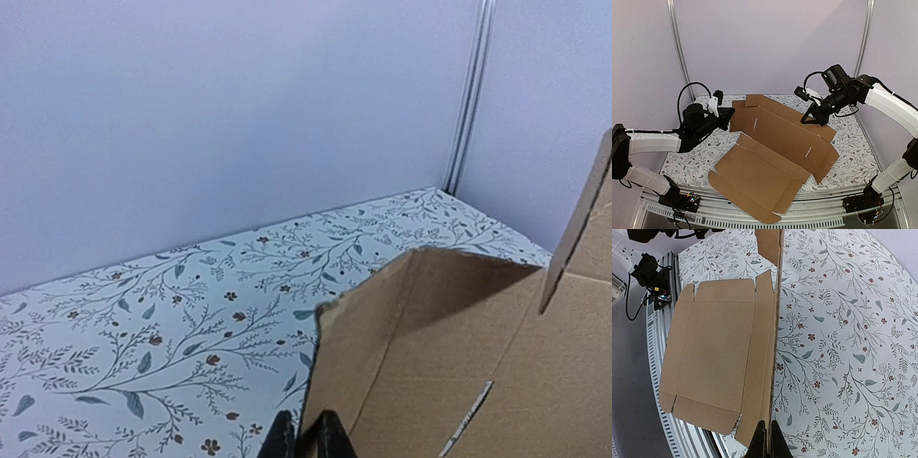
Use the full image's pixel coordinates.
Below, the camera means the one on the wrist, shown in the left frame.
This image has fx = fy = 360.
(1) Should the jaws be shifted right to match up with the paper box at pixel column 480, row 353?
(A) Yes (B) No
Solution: (A) Yes
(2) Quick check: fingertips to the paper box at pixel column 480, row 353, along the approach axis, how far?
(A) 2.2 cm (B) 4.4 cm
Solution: (B) 4.4 cm
